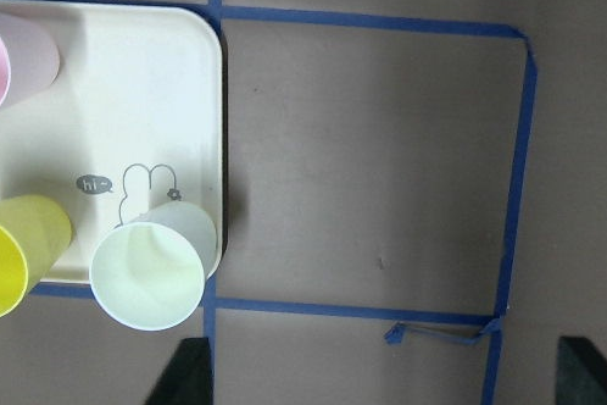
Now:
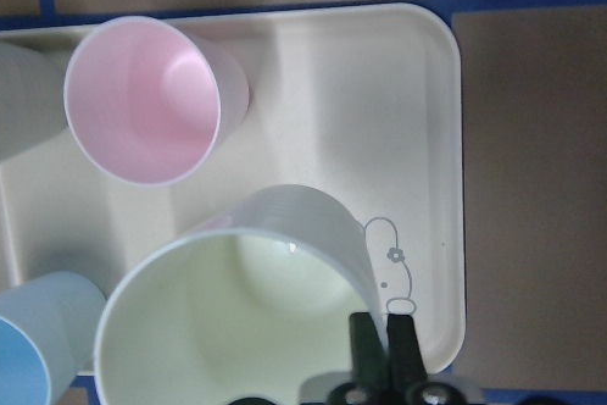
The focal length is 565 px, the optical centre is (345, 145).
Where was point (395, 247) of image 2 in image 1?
[174, 188]
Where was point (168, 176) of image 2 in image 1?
out of view
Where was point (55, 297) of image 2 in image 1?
out of view
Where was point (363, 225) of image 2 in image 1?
[150, 169]
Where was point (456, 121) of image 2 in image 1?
[220, 99]
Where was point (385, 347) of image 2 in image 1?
on the gripper
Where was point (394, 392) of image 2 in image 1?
on the gripper
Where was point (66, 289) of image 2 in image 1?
out of view
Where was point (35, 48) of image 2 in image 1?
out of view
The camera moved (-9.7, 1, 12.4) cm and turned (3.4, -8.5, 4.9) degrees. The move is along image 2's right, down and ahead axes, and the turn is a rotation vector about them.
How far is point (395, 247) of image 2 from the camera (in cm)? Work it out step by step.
Same point in image 1: (174, 188)
Lens distortion: small
Without the rotation = (174, 188) rotated by (-3.4, 8.5, -4.9) degrees = (267, 231)
Disparity in x = 267 - 395 = -128 px
Pixels from centre = 267 - 345 = -78 px
Depth = (focal length * move right - pixels from centre * move ahead) / disparity = (565 * (-9.7) - (-78) * 12.4) / (-128) = (-5480.5 - (-967.2)) / (-128) = -4513.3 / (-128) = 35.3 cm
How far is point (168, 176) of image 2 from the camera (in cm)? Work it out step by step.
Same point in image 1: out of view, so can't triangulate
Estimated depth: about 27.0 cm
